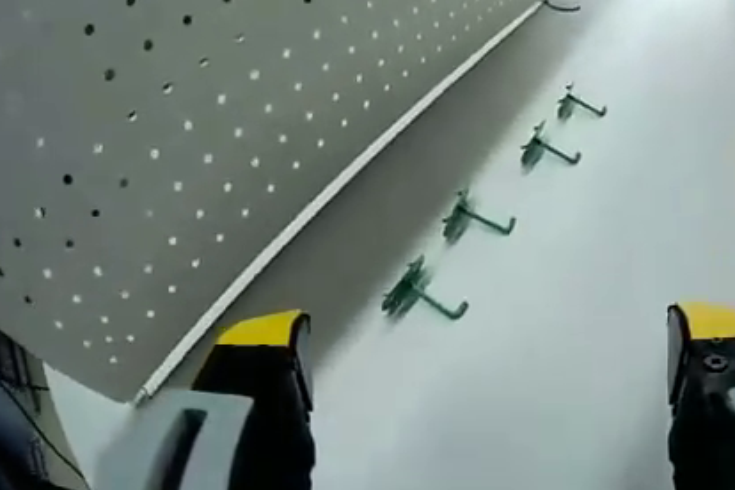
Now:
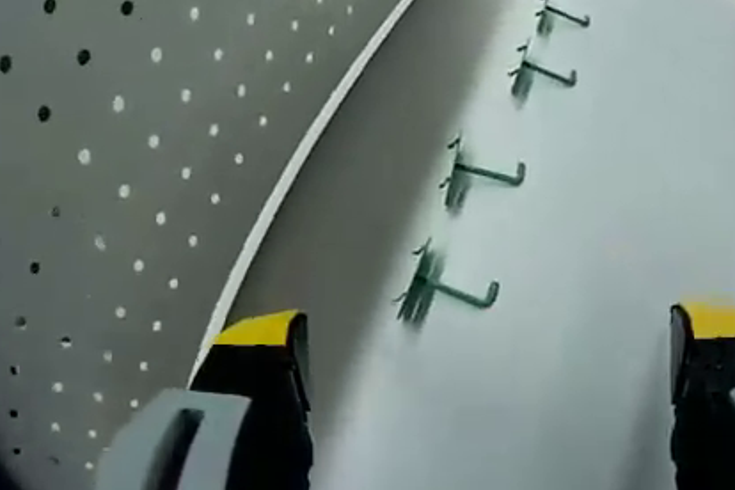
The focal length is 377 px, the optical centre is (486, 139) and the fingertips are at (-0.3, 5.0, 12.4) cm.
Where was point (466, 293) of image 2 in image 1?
[441, 305]
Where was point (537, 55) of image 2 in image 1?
[550, 135]
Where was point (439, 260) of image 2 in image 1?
[429, 275]
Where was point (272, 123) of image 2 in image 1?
[301, 168]
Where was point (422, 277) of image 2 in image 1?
[409, 283]
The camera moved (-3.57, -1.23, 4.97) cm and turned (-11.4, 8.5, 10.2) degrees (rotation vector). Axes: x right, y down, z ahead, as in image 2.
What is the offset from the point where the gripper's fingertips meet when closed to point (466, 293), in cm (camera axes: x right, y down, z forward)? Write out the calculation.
In image 1: (441, 305)
Lens distortion: too large to triangulate
Depth ≈ 17.8 cm
Right of the camera ≈ -1.0 cm
Down from the camera ≈ 7.8 cm
Offset = (right, down, depth) - fingertips = (-1.0, 7.8, 17.8) - (-0.3, 5.0, 12.4) = (-0.7, 2.8, 5.4) cm
Between the fingers? no
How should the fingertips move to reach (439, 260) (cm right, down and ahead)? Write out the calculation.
In image 1: (429, 275)
Lens distortion: too large to triangulate
Depth ≈ 19.0 cm
Right of the camera ≈ -2.5 cm
Down from the camera ≈ 6.4 cm
Offset = (right, down, depth) - fingertips = (-2.5, 6.4, 19.0) - (-0.3, 5.0, 12.4) = (-2.2, 1.4, 6.6) cm
Between the fingers? no
